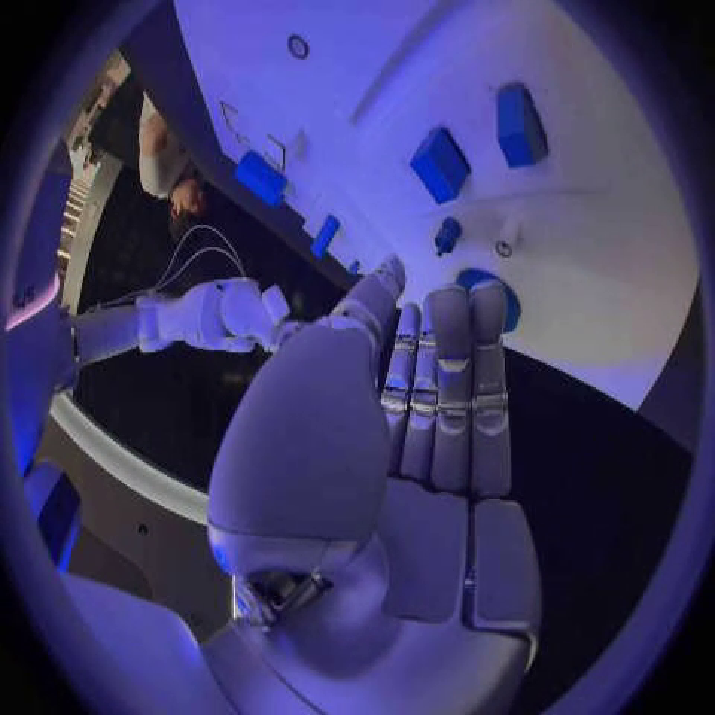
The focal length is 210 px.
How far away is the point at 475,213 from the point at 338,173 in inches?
4.20

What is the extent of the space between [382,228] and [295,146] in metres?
0.096

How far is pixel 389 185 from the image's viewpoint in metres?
0.114

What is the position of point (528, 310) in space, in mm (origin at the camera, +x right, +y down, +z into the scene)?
(137, -30, 126)

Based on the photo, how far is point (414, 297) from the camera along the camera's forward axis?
283 mm

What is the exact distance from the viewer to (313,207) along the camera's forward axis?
21.7 centimetres

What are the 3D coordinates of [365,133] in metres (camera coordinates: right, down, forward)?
(0.004, -0.100, 0.086)

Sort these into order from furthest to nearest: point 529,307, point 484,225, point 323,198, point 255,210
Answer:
point 255,210
point 323,198
point 529,307
point 484,225

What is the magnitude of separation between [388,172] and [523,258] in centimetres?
9.2

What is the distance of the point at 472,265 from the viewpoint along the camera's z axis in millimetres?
134

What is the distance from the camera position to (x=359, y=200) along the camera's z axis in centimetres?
15.0

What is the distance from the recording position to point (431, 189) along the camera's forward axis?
7.3 centimetres

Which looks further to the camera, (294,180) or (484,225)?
(294,180)

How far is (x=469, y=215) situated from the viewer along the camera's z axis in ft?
0.303

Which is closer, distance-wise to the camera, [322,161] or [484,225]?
[484,225]

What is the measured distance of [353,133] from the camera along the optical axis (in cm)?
9.0

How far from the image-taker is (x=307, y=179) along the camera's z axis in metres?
0.168

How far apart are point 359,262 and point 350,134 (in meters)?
0.186

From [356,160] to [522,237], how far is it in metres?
0.108

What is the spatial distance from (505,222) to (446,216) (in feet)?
0.129

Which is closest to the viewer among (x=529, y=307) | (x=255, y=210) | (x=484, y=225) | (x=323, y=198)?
(x=484, y=225)

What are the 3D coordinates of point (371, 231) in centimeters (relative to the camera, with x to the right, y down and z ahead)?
(1.3, -10.0, 18.5)
